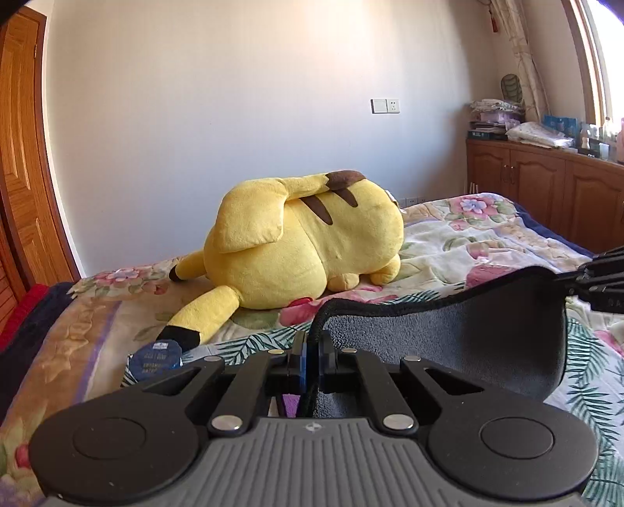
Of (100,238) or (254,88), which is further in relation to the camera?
(100,238)

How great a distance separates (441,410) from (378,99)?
1657 millimetres

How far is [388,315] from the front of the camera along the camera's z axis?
0.17 meters

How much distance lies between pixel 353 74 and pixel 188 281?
1350 millimetres

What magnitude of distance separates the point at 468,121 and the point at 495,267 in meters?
1.63

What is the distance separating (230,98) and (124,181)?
2.286 ft

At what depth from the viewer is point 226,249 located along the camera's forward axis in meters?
0.43

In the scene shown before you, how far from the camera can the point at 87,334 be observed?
413 mm

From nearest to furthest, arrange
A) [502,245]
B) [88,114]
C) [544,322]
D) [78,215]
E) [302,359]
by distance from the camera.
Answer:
[302,359], [544,322], [502,245], [88,114], [78,215]

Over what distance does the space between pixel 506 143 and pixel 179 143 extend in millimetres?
1740

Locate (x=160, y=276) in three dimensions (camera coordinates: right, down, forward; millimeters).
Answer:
(-393, 16, 663)

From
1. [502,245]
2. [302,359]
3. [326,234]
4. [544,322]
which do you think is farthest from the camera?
[502,245]

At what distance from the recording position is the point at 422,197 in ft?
5.45

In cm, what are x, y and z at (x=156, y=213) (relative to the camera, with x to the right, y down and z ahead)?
(-83.5, -30.1, 135.0)

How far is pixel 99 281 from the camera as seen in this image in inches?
24.13

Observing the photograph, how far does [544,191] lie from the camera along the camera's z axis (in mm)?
1086

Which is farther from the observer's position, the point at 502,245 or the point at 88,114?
the point at 88,114

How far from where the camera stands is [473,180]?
1.61 meters

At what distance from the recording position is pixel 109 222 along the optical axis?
4.239ft

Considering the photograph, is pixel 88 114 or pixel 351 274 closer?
pixel 351 274

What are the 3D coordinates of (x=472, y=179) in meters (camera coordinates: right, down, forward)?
(1.024, -0.587, 1.619)

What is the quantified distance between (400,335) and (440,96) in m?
1.80

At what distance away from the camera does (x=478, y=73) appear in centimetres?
137.4
